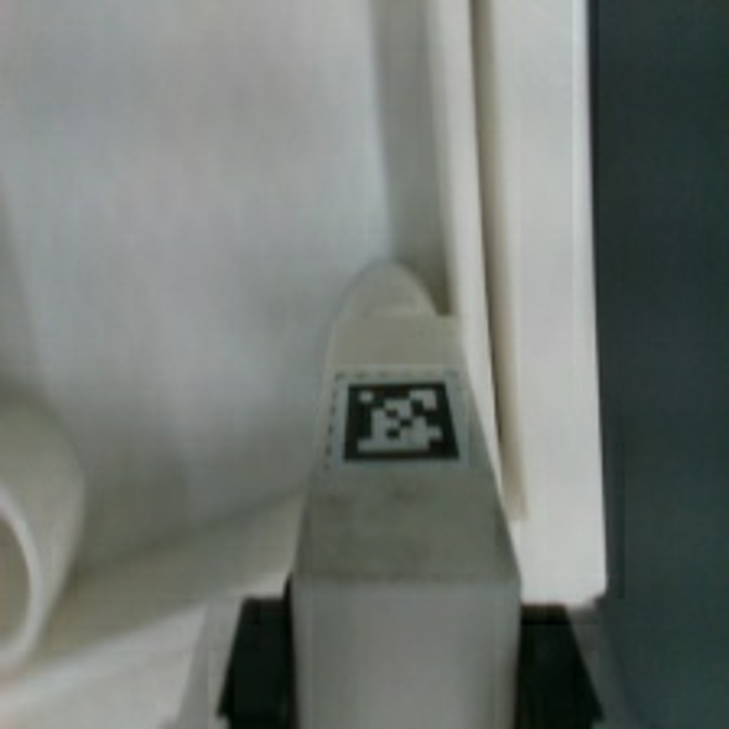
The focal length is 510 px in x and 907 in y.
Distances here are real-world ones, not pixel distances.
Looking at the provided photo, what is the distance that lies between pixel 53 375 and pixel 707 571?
21.3cm

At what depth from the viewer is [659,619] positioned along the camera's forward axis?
0.18 m

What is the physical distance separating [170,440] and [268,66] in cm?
7.0

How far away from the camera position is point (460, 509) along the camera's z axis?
0.07 meters

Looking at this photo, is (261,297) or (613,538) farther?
(613,538)

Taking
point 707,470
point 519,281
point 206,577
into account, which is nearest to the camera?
point 519,281

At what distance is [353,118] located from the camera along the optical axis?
142mm

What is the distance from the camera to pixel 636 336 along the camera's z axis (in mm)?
159

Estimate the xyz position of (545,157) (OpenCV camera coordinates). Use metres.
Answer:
(0.040, -0.026, 0.119)

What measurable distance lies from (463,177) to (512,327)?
0.02 meters

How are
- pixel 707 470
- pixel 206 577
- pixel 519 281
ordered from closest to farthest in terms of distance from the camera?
pixel 519 281, pixel 206 577, pixel 707 470

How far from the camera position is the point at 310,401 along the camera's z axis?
0.16 metres

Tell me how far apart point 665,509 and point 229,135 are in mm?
152

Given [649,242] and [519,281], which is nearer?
[519,281]

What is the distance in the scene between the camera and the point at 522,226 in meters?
0.12

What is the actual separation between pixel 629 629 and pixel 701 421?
0.152 ft

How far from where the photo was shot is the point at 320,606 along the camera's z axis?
2.65 inches

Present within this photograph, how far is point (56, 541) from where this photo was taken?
5.61 inches

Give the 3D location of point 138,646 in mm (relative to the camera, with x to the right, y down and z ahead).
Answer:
(-63, 44, 141)

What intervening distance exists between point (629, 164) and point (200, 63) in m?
0.12

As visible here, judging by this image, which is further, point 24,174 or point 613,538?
point 613,538

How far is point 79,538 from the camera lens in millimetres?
159

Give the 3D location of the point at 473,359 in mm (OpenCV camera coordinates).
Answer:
(26, 0, 129)
